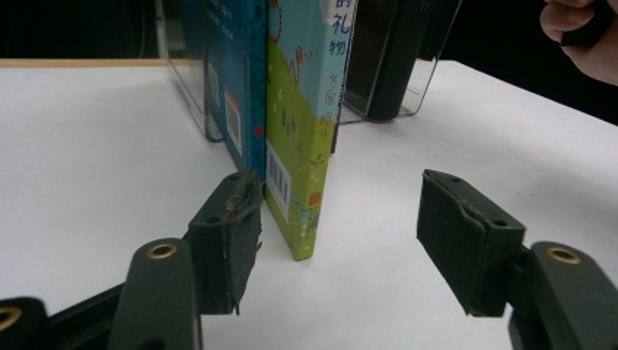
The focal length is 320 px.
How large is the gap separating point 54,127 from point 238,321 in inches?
8.07

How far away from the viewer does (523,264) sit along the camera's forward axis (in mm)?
70

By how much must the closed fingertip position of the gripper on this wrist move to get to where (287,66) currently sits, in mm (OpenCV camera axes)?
(-18, -51, 14)

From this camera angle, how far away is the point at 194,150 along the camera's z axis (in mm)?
235

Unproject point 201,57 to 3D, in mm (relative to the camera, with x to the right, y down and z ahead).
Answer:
(-74, -81, 216)

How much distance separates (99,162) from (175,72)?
13.1 cm

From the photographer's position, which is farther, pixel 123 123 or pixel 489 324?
pixel 123 123

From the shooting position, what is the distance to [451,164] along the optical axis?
0.284 m

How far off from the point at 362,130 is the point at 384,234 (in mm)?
136

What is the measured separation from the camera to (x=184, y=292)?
0.181 ft

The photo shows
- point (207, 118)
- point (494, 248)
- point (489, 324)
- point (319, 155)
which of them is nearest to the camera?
point (494, 248)

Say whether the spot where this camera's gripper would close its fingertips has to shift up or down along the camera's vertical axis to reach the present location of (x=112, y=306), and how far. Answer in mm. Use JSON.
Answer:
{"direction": "down", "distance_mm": 19}

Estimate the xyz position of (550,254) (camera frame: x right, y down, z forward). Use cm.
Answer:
(4.9, 1.6, 6.4)

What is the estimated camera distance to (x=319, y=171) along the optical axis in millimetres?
133

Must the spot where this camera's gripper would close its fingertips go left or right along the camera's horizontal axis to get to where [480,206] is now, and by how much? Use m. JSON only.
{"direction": "right", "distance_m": 0.032}

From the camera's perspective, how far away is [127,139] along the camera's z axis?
0.765 feet

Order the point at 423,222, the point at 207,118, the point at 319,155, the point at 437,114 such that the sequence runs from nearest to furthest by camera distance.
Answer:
the point at 423,222
the point at 319,155
the point at 207,118
the point at 437,114

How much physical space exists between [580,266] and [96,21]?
1726 mm

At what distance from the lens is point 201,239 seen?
2.75 inches

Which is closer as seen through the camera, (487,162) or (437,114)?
(487,162)

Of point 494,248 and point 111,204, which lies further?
point 111,204

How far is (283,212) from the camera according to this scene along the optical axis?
0.561 ft

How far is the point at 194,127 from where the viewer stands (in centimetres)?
26.2

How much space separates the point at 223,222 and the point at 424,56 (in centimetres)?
31.9

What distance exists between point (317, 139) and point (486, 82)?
536mm

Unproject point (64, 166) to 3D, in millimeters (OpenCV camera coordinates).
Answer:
(-154, -6, 198)

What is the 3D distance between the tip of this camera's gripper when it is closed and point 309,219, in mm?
41
